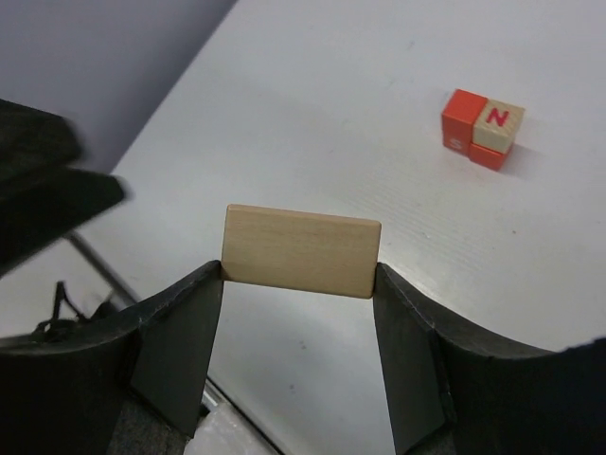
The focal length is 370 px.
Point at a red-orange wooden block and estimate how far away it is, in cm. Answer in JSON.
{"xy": [464, 108], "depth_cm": 32.3}
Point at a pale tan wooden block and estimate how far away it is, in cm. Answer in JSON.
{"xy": [278, 248], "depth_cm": 14.0}
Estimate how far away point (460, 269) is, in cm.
33.7
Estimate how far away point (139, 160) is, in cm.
53.1
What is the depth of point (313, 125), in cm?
44.5
